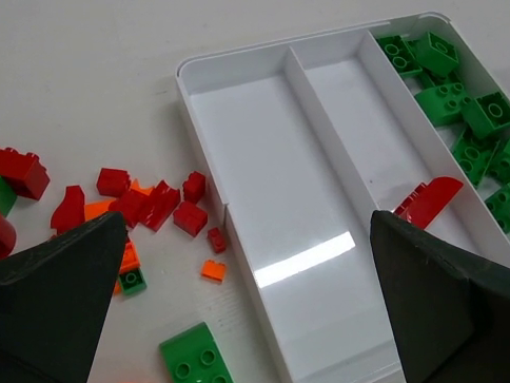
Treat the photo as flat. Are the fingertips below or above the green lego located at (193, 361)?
The fingertips appear above the green lego located at (193, 361) in the photo.
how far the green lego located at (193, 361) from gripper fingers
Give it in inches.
The green lego located at (193, 361) is 5.6in away.
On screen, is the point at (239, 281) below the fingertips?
Yes.
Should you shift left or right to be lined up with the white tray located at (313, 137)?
Pretty sure it's right.
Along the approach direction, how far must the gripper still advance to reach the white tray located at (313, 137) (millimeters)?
About 167mm along the axis.
